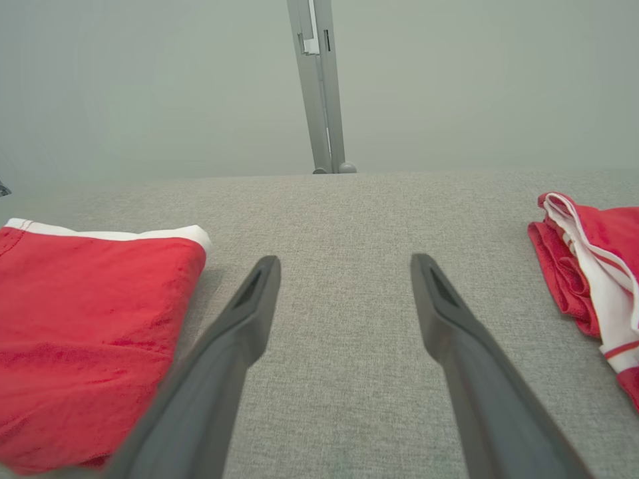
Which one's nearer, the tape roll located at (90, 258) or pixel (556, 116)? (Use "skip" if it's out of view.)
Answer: skip
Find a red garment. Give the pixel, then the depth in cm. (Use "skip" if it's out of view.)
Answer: (47, 332), 19 cm
